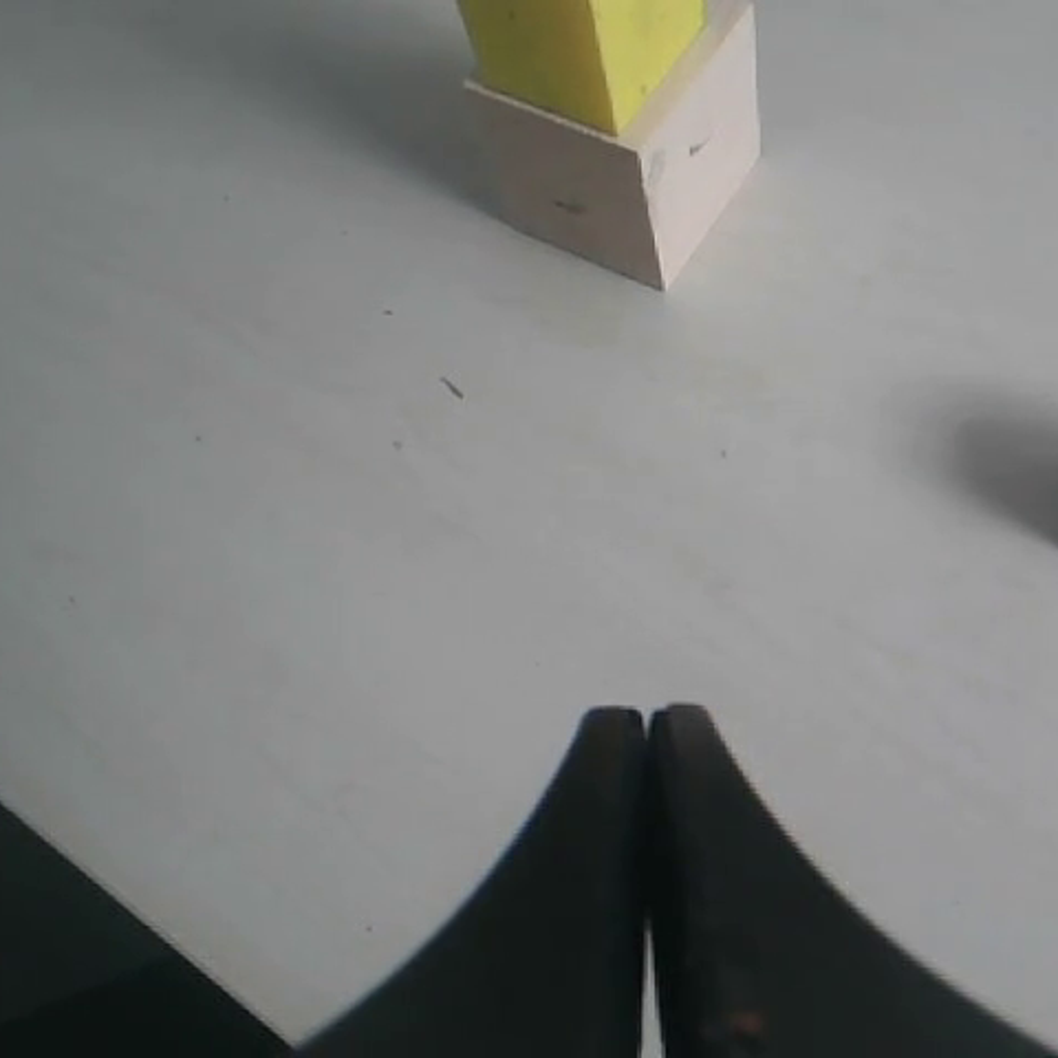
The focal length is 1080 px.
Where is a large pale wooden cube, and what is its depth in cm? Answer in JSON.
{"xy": [629, 199], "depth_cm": 40.8}
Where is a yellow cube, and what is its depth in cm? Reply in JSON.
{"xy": [585, 60], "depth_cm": 36.0}
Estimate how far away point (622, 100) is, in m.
0.38
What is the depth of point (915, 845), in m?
0.34
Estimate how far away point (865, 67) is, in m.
0.49
